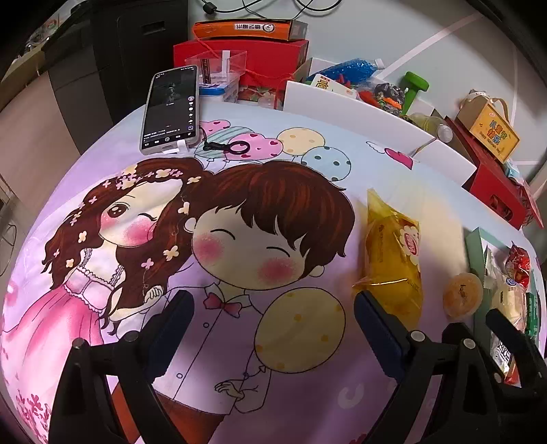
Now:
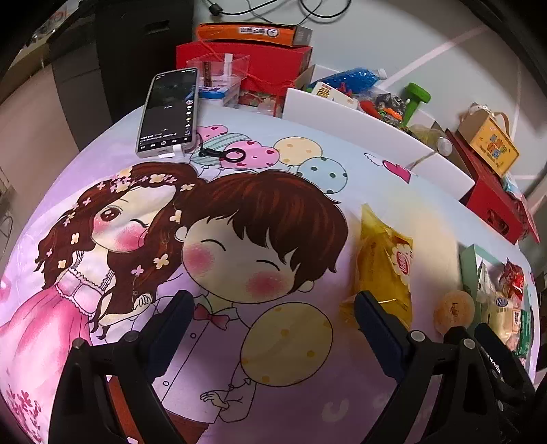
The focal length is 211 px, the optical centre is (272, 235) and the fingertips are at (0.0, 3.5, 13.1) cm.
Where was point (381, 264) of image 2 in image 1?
[390, 245]
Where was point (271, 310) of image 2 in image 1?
[284, 295]
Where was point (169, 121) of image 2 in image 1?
[171, 118]
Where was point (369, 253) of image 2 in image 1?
[377, 235]
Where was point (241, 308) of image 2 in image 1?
[253, 295]
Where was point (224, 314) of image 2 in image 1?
[237, 301]
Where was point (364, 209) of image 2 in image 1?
[370, 194]
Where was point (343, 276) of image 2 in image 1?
[353, 259]
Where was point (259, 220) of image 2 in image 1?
[267, 208]
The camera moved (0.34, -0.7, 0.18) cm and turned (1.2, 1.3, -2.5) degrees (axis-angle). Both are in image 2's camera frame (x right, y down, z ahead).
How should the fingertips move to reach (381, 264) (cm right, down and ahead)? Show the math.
Same point in image 1: (390, 245)
Lens distortion: too large to triangulate
Estimated depth ≈ 13.1 cm
Right of the camera ≈ 7.5 cm
Down from the camera ≈ 2.0 cm
Offset = (right, down, depth) − fingertips = (7.5, 2.0, 13.1) − (0.0, 3.5, 13.1) = (7.5, -1.5, 0.0) cm
Between the fingers? no
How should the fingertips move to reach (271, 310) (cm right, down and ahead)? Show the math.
Same point in image 1: (284, 295)
Lens distortion: too large to triangulate
Estimated depth ≈ 14.2 cm
Right of the camera ≈ 0.0 cm
Down from the camera ≈ 5.3 cm
Offset = (right, down, depth) − fingertips = (0.0, 5.3, 14.2) − (0.0, 3.5, 13.1) = (0.0, 1.8, 1.1) cm
Between the fingers? no
